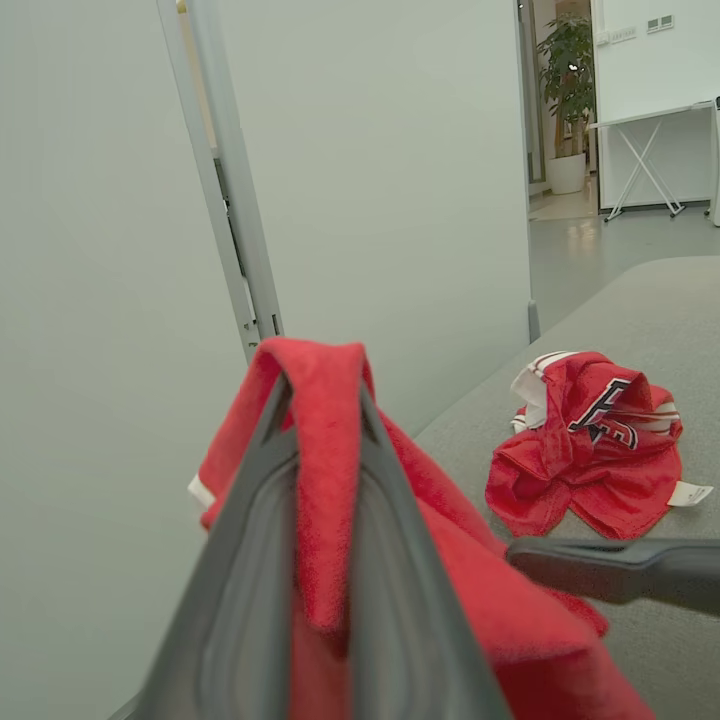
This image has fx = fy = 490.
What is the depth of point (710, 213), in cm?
267.1
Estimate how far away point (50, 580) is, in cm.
54.5
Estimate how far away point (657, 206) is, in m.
3.15
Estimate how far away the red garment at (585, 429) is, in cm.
43.4
